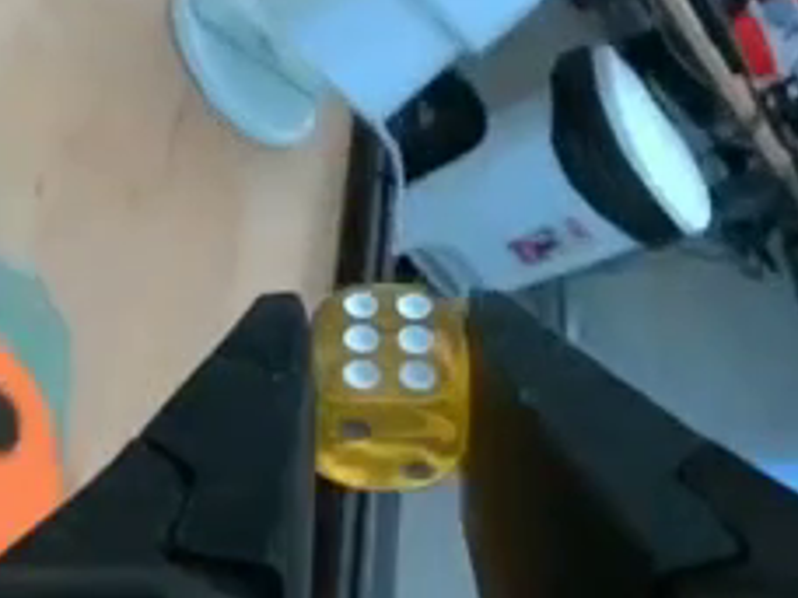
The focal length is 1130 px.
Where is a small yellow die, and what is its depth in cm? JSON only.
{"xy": [386, 386], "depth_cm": 9.7}
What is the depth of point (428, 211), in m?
2.397
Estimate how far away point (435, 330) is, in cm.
10.1
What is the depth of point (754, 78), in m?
2.568
